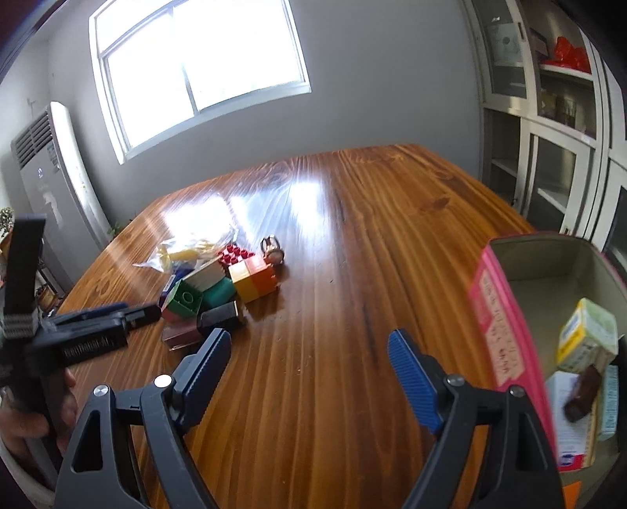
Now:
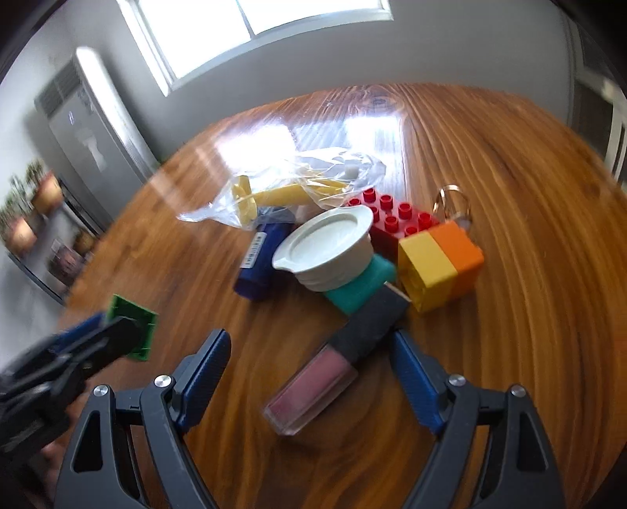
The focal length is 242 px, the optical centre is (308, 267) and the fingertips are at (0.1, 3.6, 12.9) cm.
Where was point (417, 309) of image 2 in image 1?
[244, 301]
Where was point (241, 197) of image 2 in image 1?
[162, 254]
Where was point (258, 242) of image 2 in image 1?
[171, 279]
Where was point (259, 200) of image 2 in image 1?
[171, 257]
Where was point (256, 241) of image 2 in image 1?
[170, 279]
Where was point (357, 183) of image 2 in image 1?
[220, 243]
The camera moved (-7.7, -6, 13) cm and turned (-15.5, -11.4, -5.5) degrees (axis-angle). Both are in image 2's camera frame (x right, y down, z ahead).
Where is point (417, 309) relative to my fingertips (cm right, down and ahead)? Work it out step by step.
Match in image 1: (244, 301)
Lens distortion: too large to triangulate
Estimated depth: about 12.2 cm
Right of the camera: about 6.0 cm
Down from the camera: about 2.3 cm
Offset = (right, down, depth) - fingertips = (6.0, 2.3, 12.2) - (0.1, 3.6, 12.9) = (5.9, -1.3, -0.7) cm
Between the fingers? no
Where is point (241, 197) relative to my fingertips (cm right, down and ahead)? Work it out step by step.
Match in image 1: (162, 254)
Lens distortion: too large to triangulate
Estimated depth: about 13.6 cm
Right of the camera: about -4.1 cm
Down from the camera: about -4.2 cm
Offset = (right, down, depth) - fingertips = (-4.1, -4.2, 13.6) - (0.1, 3.6, 12.9) = (-4.2, -7.8, 0.7) cm
Between the fingers? no
